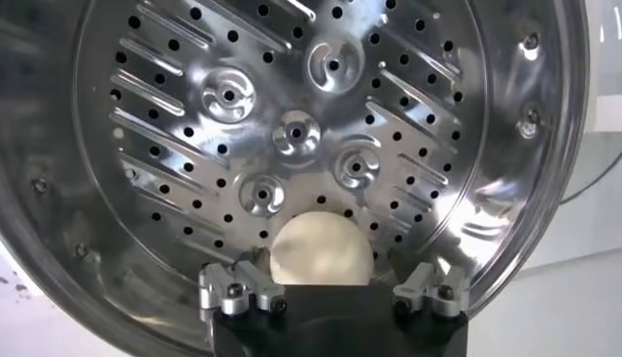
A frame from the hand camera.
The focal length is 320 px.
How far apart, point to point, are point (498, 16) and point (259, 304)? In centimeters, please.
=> 21.0 cm
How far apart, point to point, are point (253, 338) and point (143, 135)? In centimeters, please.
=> 15.6 cm
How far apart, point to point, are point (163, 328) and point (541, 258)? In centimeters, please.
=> 52.2 cm
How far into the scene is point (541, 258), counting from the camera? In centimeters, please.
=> 47.7 cm
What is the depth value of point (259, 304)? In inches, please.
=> 5.8 in
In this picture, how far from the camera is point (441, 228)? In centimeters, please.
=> 25.0 cm
